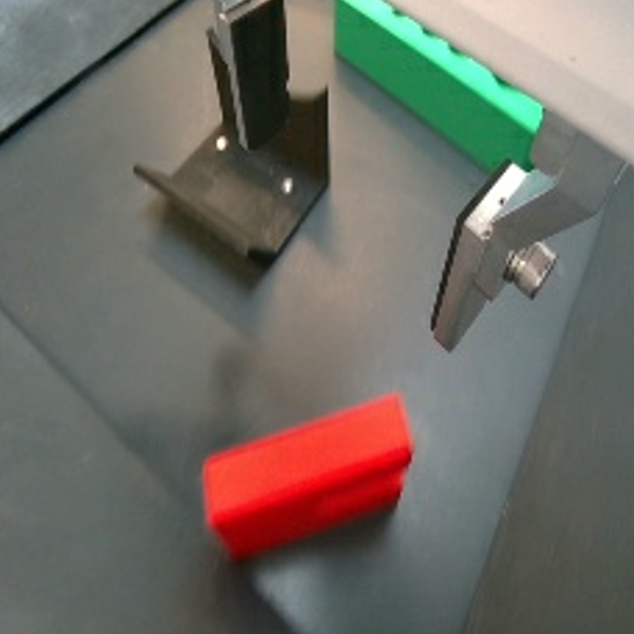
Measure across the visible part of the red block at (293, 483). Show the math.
Physical span: about 9.9 cm
Endpoints: (207, 514), (409, 442)
Span in pixels = sqrt((409 - 207)^2 + (514 - 442)^2) = 214 px
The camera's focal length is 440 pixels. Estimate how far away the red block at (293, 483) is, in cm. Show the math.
Distance from the camera = focal length * physical span / span in pixels = 440 * 9.9 / 214 = 20.4 cm
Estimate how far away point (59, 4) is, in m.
0.45
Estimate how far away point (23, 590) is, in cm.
18.1
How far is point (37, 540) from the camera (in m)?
0.20
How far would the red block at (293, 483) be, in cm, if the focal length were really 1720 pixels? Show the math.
Distance from the camera = focal length * physical span / span in pixels = 1720 * 9.9 / 214 = 79.6 cm
